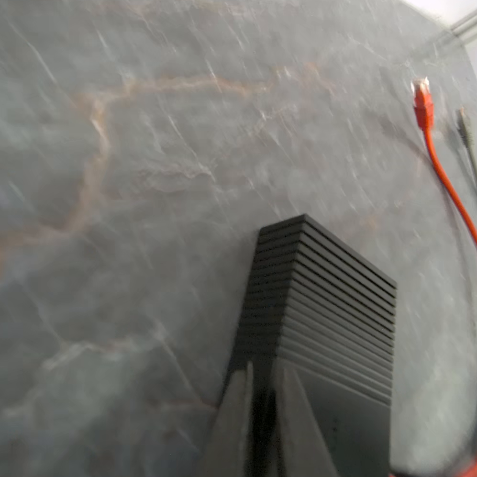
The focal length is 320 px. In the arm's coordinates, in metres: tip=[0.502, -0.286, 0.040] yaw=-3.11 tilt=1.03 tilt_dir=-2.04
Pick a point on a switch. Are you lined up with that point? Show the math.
Switch: pixel (330, 303)
Going straight down, the gripper lands at: (209, 386)
Error right in the image ~ 0.034 m
Error up in the image ~ 0.026 m
Image right, in the arm's axes = (cos(yaw), sin(yaw)) = (cos(-3.11), sin(-3.11)) = (-1.000, -0.032)
Image up, in the arm's axes = (-sin(yaw), cos(yaw)) = (0.032, -1.000)
Move = error right * image right + error up * image up = 0.034 * (-1.000, -0.032) + 0.026 * (0.032, -1.000) = (-0.033, -0.027) m
New position = tip + move = (0.502, -0.286) + (-0.033, -0.027) = (0.469, -0.313) m
Length of the move = sqrt((-0.033)**2 + (-0.027)**2) = 0.043 m
Lined up (within 0.02 m)? 0.043 >= 0.02, so no
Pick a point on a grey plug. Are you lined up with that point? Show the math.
Grey plug: pixel (464, 128)
Going straight down, the gripper lands at: (209, 386)
Error right in the image ~ 0.323 m
Error up in the image ~ 0.231 m
Image right, in the arm's axes = (cos(yaw), sin(yaw)) = (cos(-3.11), sin(-3.11)) = (-1.000, -0.032)
Image up, in the arm's axes = (-sin(yaw), cos(yaw)) = (0.032, -1.000)
Move = error right * image right + error up * image up = 0.323 * (-1.000, -0.032) + 0.231 * (0.032, -1.000) = (-0.316, -0.241) m
New position = tip + move = (0.502, -0.286) + (-0.316, -0.241) = (0.186, -0.527) m
Length of the move = sqrt((-0.316)**2 + (-0.241)**2) = 0.397 m
Lined up (within 0.02 m)? 0.397 >= 0.02, so no
